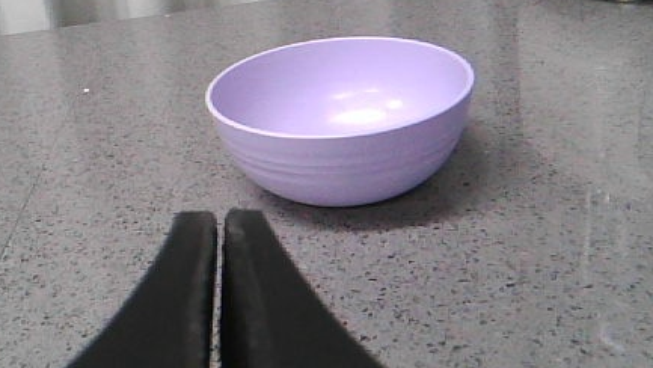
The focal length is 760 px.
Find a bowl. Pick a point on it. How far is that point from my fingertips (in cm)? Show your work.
Where the fingertips would meet: pixel (222, 271), depth ≈ 12.0 cm
Bowl: pixel (340, 121), depth ≈ 43.9 cm
Ahead = object depth − fingertip depth = 43.9 − 12.0 = 31.9 cm
Right of the fingertips ≈ 6.8 cm
Down from the fingertips ≈ -0.7 cm
Straight-line distance = √(ahead² + right² + down²) = √(31.9² + 6.8² + (-0.7)²) = 32.6 cm
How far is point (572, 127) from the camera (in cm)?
43.3
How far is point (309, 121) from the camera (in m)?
0.439
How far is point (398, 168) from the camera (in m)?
0.341
